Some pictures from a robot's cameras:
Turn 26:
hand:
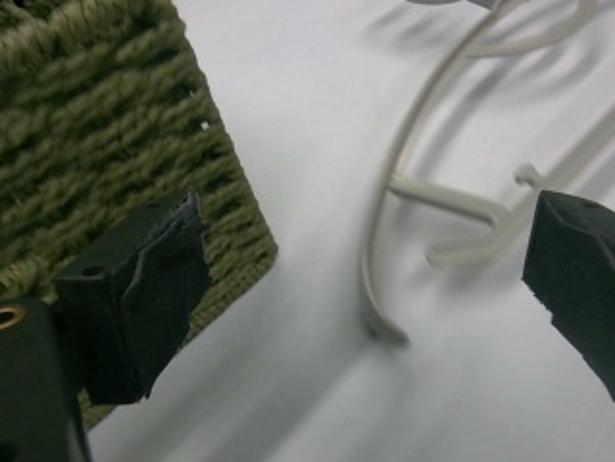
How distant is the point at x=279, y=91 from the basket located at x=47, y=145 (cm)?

20.0

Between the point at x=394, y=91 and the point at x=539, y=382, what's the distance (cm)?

19.0

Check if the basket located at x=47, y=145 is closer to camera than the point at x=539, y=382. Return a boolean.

true

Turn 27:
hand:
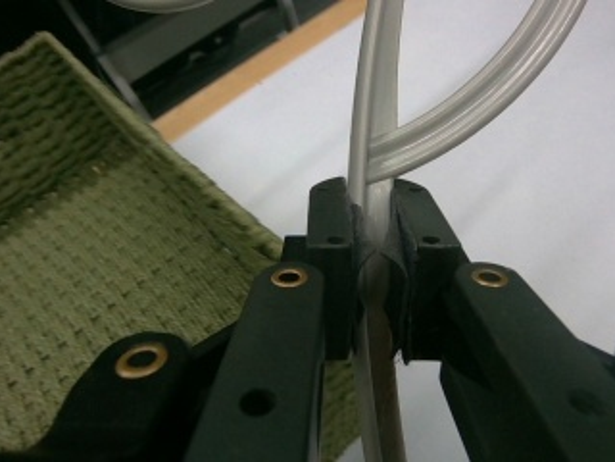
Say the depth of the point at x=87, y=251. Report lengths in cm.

34.7

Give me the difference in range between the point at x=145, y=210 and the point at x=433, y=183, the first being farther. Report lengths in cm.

6.3

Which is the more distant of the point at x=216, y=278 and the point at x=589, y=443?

point at x=216, y=278

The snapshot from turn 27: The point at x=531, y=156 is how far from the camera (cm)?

28.2

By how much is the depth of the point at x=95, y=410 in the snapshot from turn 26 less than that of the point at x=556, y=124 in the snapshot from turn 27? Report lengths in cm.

13.8

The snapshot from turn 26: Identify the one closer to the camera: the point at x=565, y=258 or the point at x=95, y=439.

point at x=565, y=258

